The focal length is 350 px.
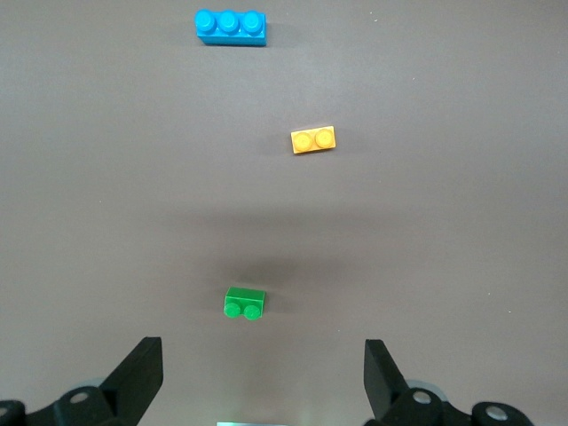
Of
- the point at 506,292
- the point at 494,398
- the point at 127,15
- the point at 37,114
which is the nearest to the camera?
the point at 127,15

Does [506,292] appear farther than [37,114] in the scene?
Yes

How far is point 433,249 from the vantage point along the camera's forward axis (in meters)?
0.56

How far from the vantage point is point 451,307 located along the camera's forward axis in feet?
1.91

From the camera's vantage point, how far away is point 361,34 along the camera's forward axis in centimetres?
48.5

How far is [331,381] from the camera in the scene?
617 mm

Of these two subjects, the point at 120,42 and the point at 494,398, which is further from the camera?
the point at 494,398

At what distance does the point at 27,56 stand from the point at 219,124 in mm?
291

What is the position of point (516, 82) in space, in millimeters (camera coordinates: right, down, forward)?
(338, -198, 501)

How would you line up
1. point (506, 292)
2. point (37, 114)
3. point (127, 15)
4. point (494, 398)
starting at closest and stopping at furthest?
point (127, 15)
point (37, 114)
point (506, 292)
point (494, 398)

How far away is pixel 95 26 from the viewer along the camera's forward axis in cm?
48.4

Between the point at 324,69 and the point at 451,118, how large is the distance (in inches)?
8.04

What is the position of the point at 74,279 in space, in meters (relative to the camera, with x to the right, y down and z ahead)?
(-0.356, 0.104, 0.571)

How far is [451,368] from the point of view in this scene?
60.9 centimetres

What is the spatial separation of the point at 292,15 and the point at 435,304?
506mm

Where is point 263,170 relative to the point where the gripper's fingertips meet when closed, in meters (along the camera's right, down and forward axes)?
(-0.026, -0.133, 0.368)

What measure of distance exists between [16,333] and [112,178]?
336 mm

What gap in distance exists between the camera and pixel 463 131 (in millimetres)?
518

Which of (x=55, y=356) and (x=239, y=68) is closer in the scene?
(x=239, y=68)

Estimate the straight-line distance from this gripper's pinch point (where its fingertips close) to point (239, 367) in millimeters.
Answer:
498

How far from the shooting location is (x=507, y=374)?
612 millimetres

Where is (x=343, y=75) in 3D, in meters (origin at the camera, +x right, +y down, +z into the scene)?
(0.083, -0.206, 0.500)

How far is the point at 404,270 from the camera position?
0.57 m

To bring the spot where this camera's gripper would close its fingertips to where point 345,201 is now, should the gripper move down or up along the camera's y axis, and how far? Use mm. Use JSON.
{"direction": "up", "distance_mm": 86}

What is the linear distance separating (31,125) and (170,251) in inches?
11.07

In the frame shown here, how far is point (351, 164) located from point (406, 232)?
0.470ft

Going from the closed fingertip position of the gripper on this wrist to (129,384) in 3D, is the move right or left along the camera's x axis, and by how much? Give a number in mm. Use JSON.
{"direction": "left", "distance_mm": 46}
